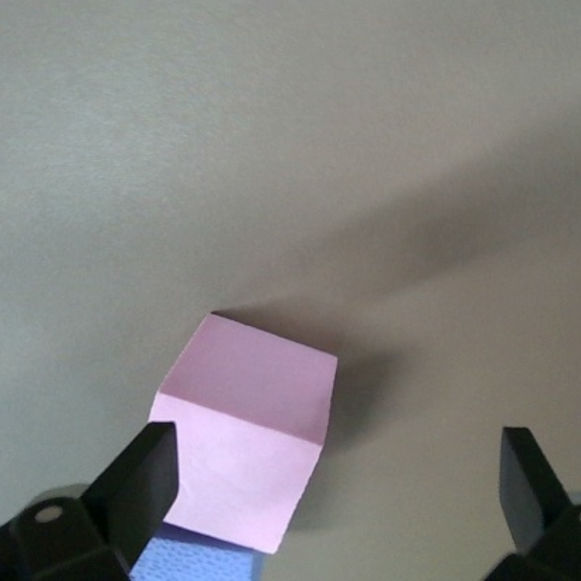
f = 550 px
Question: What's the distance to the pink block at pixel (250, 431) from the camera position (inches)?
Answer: Around 7.7 inches.

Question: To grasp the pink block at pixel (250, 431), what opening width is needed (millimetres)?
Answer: Around 62 millimetres.

